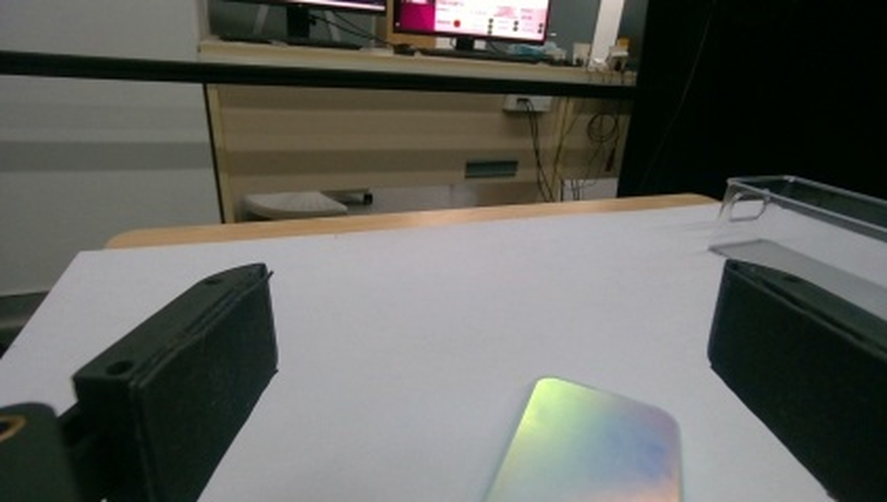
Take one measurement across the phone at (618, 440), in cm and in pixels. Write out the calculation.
True size: about 8.5 cm
Edge pixels: (511, 440), (678, 440)
Size in the image = 678 - 511 = 167 px
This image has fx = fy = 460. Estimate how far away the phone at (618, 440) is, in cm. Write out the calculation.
Distance = focal length * true size / size in the image = 460 * 8.5 / 167 = 23.4 cm
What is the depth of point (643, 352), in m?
0.292
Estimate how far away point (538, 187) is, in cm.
174.8
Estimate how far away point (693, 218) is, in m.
0.552
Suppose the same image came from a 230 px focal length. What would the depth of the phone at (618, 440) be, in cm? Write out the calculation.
Distance = focal length * true size / size in the image = 230 * 8.5 / 167 = 11.7 cm
